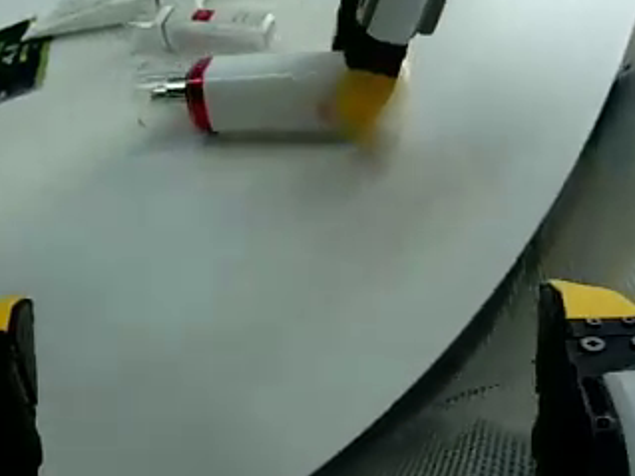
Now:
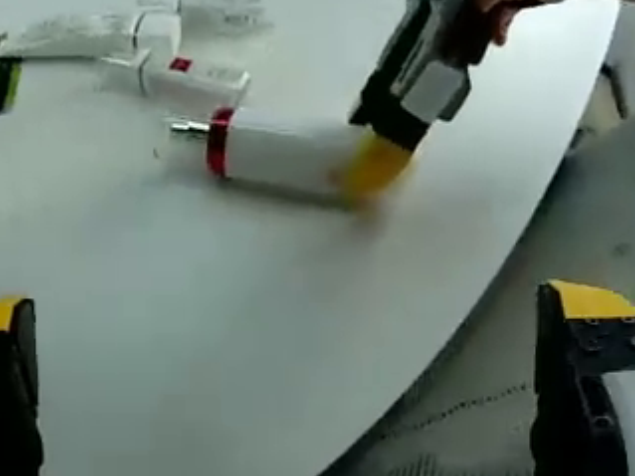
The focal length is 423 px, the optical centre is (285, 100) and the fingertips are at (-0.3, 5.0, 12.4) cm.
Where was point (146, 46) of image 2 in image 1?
[167, 4]
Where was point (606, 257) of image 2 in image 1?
out of view
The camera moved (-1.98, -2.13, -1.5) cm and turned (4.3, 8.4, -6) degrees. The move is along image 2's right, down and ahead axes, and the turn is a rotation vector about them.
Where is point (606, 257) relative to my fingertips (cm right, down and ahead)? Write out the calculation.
In image 1: out of view, so can't triangulate
Estimated depth ≈ 18.0 cm
Right of the camera ≈ 18.6 cm
Down from the camera ≈ 9.1 cm
Offset = (right, down, depth) − fingertips = (18.6, 9.1, 18.0) − (-0.3, 5.0, 12.4) = (18.9, 4.1, 5.6) cm
Between the fingers? no
